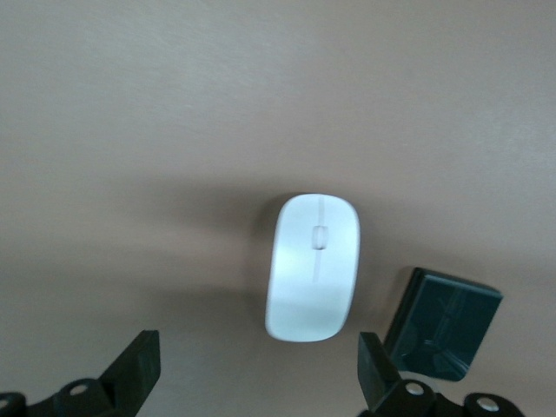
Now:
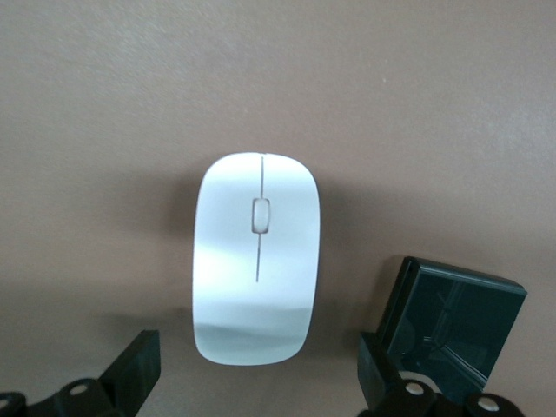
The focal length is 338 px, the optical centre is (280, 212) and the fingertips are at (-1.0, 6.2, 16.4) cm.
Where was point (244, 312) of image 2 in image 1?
[304, 302]
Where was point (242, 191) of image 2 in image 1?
[307, 220]
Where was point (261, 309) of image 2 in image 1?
[316, 301]
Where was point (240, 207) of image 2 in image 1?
[305, 231]
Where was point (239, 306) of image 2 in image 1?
[301, 298]
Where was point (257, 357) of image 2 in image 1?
[307, 336]
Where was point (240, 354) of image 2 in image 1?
[296, 333]
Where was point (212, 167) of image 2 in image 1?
[288, 203]
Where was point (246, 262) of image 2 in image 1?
[307, 269]
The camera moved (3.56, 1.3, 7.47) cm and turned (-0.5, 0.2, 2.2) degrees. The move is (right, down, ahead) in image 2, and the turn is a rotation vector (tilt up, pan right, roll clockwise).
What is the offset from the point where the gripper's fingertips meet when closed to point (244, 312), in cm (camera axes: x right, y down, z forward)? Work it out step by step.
In image 1: (304, 302)
Lens distortion: small
Without the rotation = (304, 302) rotated by (0.5, -0.2, -2.2) degrees = (306, 298)
Disparity in x = 306 − 244 = 62 px
Pixels from centre = 306 − 280 = 26 px
Depth = (focal length × move right − pixels from centre × move ahead) ÷ disparity = (338 × 3.56 − 26 × 7.47) ÷ 62 = (1203.28 − 194.22) ÷ 62 = 1009.06 ÷ 62 = 16.3 cm
Right of the camera = (x − centre x) × depth ÷ focal length = (244 − 280) × 16.3 ÷ 338 = -1.7 cm
Down from the camera = (y − centre y) × depth ÷ focal length = (312 − 212) × 16.3 ÷ 338 = 4.8 cm
Offset = (right, down, depth) − fingertips = (-1.7, 4.8, 16.3) − (-1.0, 6.2, 16.4) = (-0.7, -1.4, -0.1) cm
If I closed now, would that point be between the fingertips? maybe
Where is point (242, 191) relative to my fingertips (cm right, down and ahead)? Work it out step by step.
In image 1: (307, 220)
Lens distortion: small
Without the rotation = (307, 220) rotated by (0.5, -0.2, -2.2) degrees = (306, 216)
Disparity in x = 306 − 242 = 64 px
Pixels from centre = 306 − 280 = 26 px
Depth = (focal length × move right − pixels from centre × move ahead) ÷ disparity = (338 × 3.56 − 26 × 7.47) ÷ 64 = (1203.28 − 194.22) ÷ 64 = 1009.06 ÷ 64 = 15.8 cm
Right of the camera = (x − centre x) × depth ÷ focal length = (242 − 280) × 15.8 ÷ 338 = -1.8 cm
Down from the camera = (y − centre y) × depth ÷ focal length = (191 − 212) × 15.8 ÷ 338 = -1.0 cm
Offset = (right, down, depth) − fingertips = (-1.8, -1.0, 15.8) − (-1.0, 6.2, 16.4) = (-0.8, -7.2, -0.6) cm
If I closed now, would that point be between the fingertips? no
